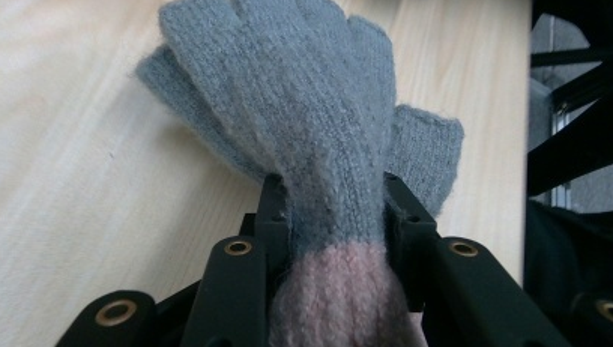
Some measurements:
Q: camera to the spot at column 39, row 125 distance pls
Options: 74 millimetres | 45 millimetres | 198 millimetres | 121 millimetres
A: 121 millimetres
Q: camera to the spot at column 158, row 75 distance pls
Options: 18 millimetres | 58 millimetres | 32 millimetres | 103 millimetres
A: 103 millimetres
Q: camera to the spot at column 114, row 278 distance pls
Options: 247 millimetres | 52 millimetres | 113 millimetres
A: 113 millimetres
Q: camera to the spot at column 523, row 44 distance pls
Options: 237 millimetres | 138 millimetres | 408 millimetres
A: 237 millimetres
